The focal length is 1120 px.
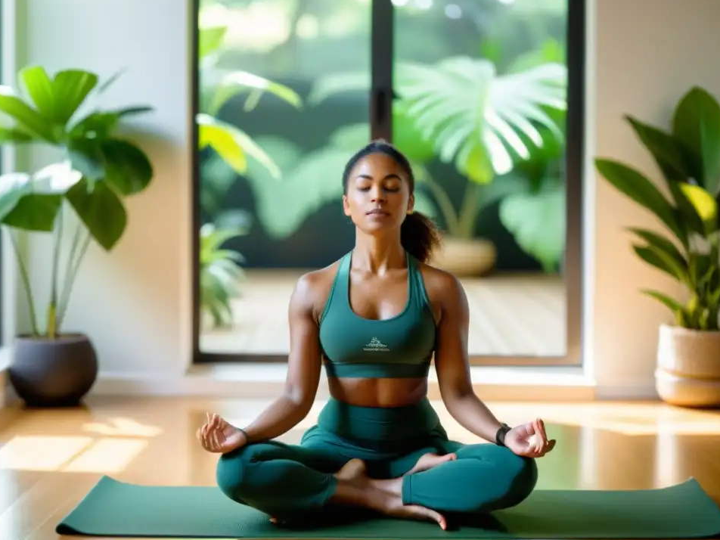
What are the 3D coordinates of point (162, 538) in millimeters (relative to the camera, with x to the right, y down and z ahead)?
(-458, 623, 2601)

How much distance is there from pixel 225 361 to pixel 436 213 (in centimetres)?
110

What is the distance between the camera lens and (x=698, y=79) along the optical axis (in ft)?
14.7

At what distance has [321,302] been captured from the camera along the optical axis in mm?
2797

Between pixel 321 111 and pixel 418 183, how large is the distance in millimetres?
516

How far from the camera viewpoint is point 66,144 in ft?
13.6

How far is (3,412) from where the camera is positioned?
411 cm

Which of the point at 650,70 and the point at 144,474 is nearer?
the point at 144,474

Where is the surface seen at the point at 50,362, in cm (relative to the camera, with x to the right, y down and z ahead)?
(-115, 34, 415)

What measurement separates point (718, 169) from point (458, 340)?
1881 mm

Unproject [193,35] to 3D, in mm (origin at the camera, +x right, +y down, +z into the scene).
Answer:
(-689, -967, 4620)

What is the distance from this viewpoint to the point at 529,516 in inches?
109

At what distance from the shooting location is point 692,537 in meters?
2.61

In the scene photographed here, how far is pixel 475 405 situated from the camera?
2.74 meters

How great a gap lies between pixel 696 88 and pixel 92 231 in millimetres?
2337

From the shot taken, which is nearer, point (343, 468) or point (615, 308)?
point (343, 468)

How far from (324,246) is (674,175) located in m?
1.49

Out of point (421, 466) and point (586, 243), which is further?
point (586, 243)

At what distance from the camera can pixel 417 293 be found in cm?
277

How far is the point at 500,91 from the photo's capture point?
467 centimetres

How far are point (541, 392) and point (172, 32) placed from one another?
2064mm

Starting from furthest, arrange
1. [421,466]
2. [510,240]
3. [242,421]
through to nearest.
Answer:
[510,240], [242,421], [421,466]

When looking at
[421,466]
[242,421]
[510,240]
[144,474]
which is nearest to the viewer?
[421,466]
